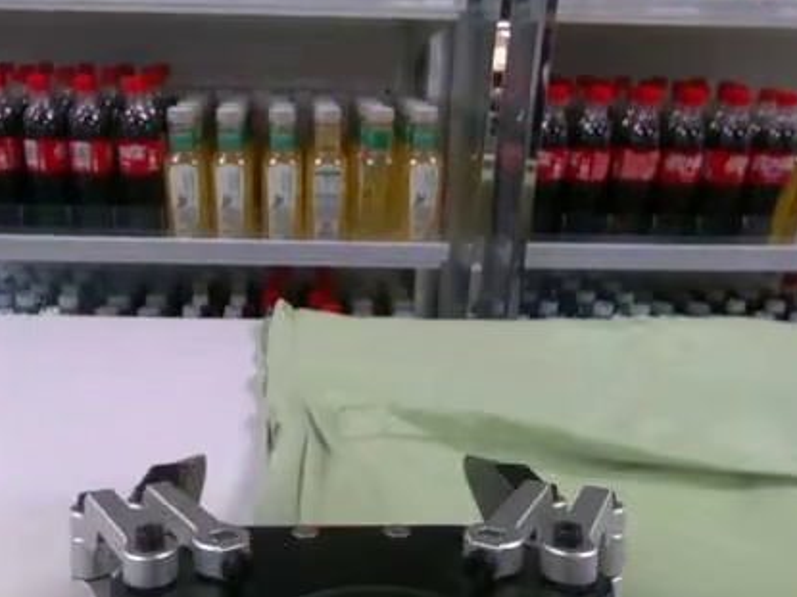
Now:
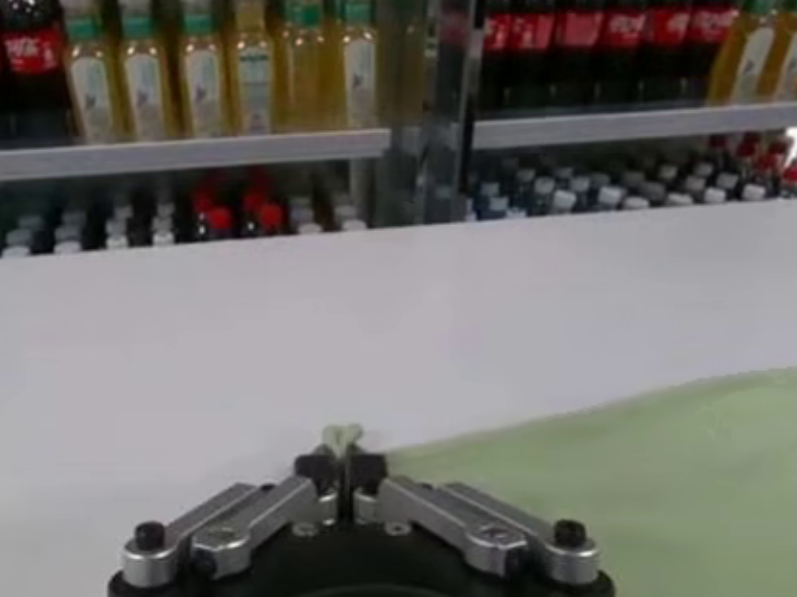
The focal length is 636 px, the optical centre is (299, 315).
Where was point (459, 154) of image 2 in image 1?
[514, 271]
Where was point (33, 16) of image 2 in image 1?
[144, 128]
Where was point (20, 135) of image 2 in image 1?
[120, 224]
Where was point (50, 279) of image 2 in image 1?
[117, 331]
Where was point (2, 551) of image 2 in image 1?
[38, 512]
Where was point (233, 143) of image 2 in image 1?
[303, 245]
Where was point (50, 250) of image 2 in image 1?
hidden
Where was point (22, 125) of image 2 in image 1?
[123, 217]
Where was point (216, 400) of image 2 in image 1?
[225, 431]
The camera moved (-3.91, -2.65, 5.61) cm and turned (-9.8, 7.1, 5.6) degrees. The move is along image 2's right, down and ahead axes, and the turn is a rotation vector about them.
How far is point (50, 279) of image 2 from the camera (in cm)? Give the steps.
Match in image 1: (117, 331)
Lens distortion: small
Corrected for the turn = (117, 331) rotated by (9.8, -7.1, -5.6) degrees = (23, 243)
Shift in y = 243 - 279 = -36 px
Pixels from centre = 243 - 315 = -72 px
Depth = (focal length · move down - pixels from centre · move ahead) / shift = (636 · (-2.65) - (-72) · 5.61) / (-36) = (-1685.4 - (-403.92)) / (-36) = -1281.48 / (-36) = 35.6 cm
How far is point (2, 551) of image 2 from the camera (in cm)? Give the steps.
Match in image 1: (38, 512)
Lens distortion: small
Corrected for the turn = (38, 512) rotated by (9.8, -7.1, -5.6) degrees = (-30, 434)
Shift in y = 434 - 551 = -117 px
Pixels from centre = 434 - 315 = 119 px
Depth = (focal length · move down - pixels from centre · move ahead) / shift = (636 · (-2.65) - 119 · 5.61) / (-117) = (-1685.4 - 667.59) / (-117) = -2352.99 / (-117) = 20.1 cm
